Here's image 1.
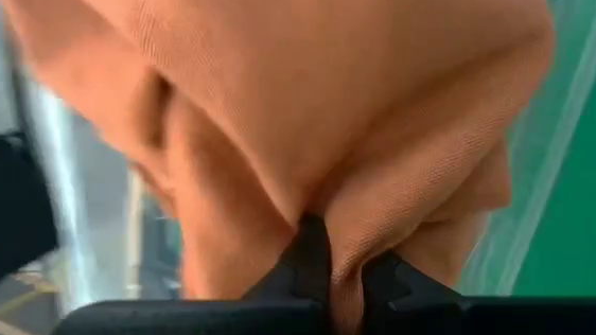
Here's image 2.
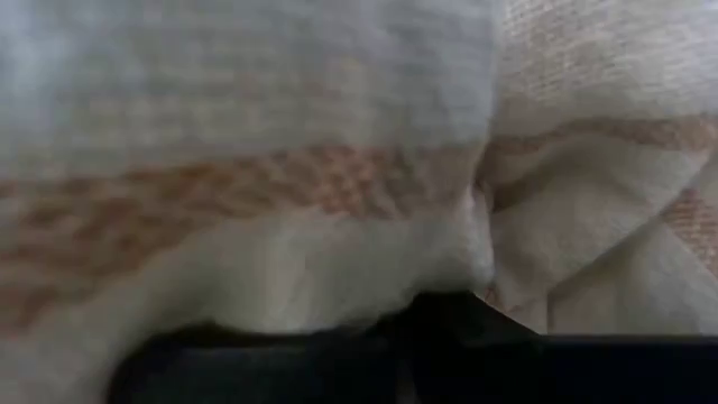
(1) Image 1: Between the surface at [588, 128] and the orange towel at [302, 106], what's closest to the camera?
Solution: orange towel at [302, 106]
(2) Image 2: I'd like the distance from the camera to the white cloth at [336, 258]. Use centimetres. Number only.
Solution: 6.6
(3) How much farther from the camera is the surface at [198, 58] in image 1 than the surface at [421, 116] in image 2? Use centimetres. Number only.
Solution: 2.7
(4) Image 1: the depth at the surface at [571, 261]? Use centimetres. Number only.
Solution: 25.0
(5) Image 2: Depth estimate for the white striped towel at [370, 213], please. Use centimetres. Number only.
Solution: 6.8
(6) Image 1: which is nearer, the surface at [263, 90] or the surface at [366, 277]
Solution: surface at [366, 277]
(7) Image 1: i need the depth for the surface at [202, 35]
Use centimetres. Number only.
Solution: 9.1
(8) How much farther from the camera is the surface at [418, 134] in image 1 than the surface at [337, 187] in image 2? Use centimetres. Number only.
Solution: 3.2
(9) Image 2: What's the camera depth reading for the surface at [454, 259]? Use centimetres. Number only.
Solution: 7.6
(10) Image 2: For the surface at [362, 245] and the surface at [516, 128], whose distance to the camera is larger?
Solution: surface at [516, 128]
